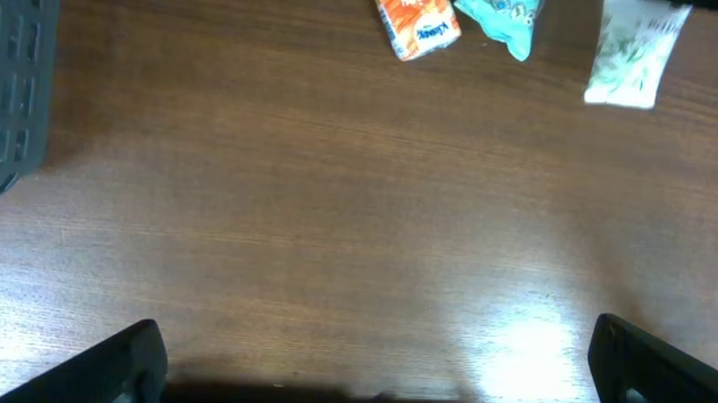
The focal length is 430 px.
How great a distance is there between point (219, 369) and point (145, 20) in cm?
30.2

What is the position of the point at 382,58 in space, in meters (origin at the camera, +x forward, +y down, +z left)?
(0.368, -0.123, -0.021)

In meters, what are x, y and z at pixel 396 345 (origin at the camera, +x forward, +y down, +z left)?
(0.411, 0.136, -0.036)

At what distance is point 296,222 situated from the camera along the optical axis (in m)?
0.383

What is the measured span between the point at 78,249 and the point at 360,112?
0.856 feet

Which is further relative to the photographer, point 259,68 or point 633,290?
point 633,290

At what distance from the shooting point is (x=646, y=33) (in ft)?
1.063

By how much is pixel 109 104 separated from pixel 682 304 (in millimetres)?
581

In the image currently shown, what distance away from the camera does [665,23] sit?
318 mm

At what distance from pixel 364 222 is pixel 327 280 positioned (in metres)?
0.063

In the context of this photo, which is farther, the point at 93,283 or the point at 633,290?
the point at 633,290

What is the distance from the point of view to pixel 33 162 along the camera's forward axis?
0.336 m

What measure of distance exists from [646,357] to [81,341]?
42.8 cm

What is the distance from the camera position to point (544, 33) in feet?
1.242

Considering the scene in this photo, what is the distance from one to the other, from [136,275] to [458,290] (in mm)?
287

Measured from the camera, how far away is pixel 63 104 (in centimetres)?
34.8

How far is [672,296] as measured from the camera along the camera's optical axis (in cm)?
43.5

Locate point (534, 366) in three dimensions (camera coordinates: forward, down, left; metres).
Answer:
(0.430, 0.167, -0.178)

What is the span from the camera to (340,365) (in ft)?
1.338

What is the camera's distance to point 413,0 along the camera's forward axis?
0.337 m

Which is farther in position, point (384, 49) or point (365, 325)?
point (365, 325)
